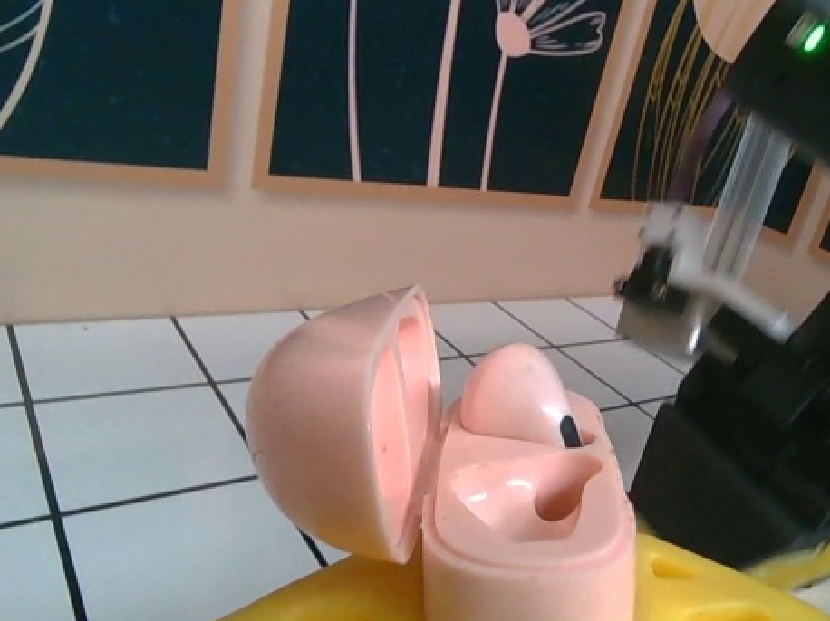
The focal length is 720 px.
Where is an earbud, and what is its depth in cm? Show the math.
Pixel: (513, 393)
Endpoints: (466, 384), (568, 400)
Apparent span = √((568 - 466)² + (400 - 384)²) = 103 px
True span ≈ 1.2 cm
Depth = focal length × true span / apparent span = 720 × 1.2 / 103 = 8.4 cm
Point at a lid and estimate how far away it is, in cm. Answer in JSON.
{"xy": [345, 410], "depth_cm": 6.0}
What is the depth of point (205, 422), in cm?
41.7
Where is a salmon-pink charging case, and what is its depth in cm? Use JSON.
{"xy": [504, 482], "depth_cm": 7.5}
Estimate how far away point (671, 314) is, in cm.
27.1
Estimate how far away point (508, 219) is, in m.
0.684
